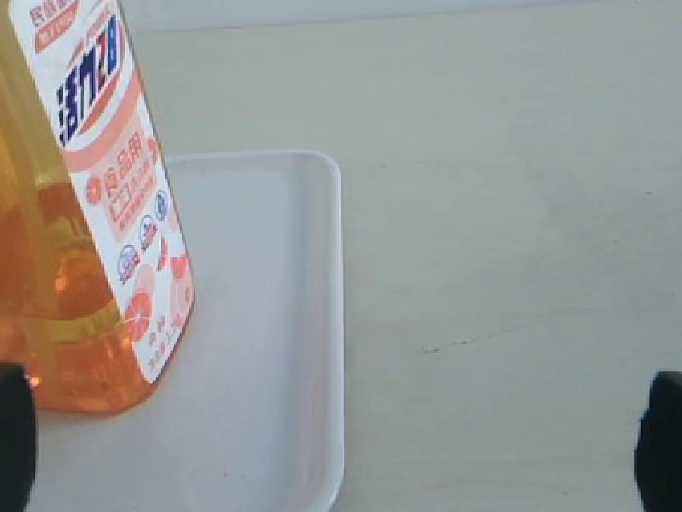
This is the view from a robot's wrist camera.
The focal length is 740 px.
Compare the depth of pixel [292, 231] and the white tray @ [265, 388]. Which is farther?
=> Pixel [292, 231].
Could you estimate how far the orange soap bottle @ [24, 177] is from the camera?
=> 25.7cm.
Which has the larger depth value, pixel [513, 256] or pixel [65, 332]?
=> Pixel [513, 256].
Distance, pixel [65, 332] to the orange soap bottle @ [24, 177]?
=> 7.2cm.
In this picture, how far from the camera is pixel [502, 305]?
=> 37.6cm.
